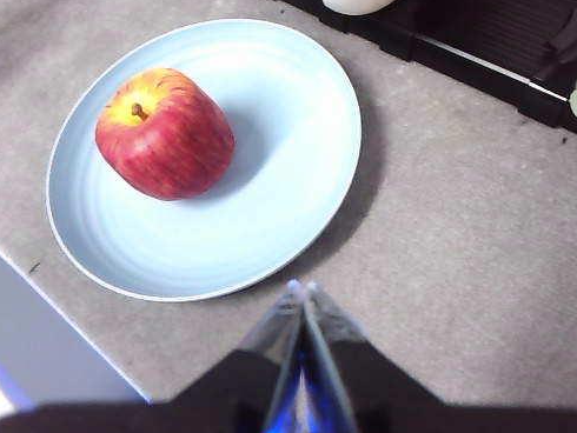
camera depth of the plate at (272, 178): 32.7 centimetres
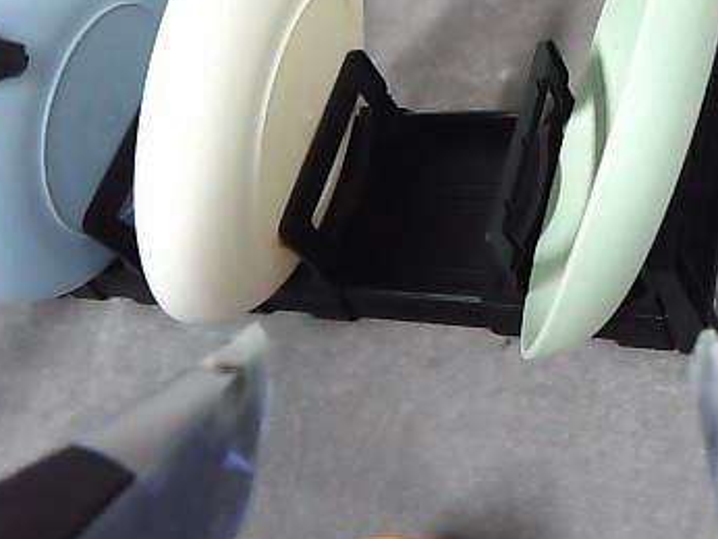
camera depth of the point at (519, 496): 38.4 centimetres
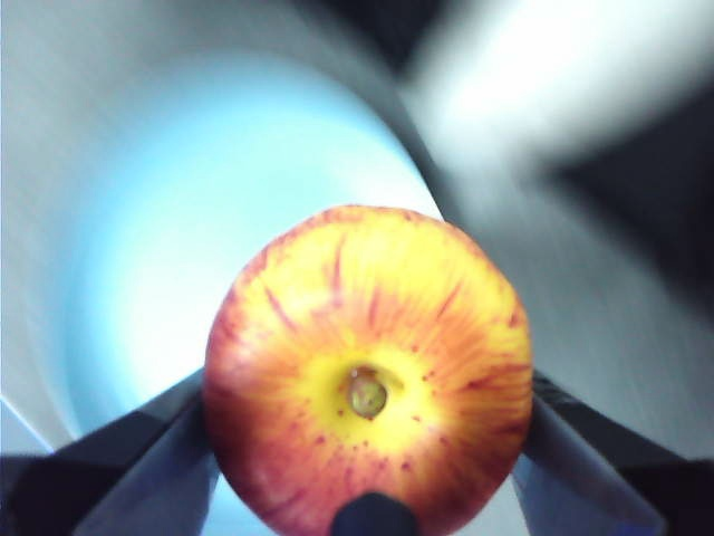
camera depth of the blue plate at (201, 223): 25.6 centimetres
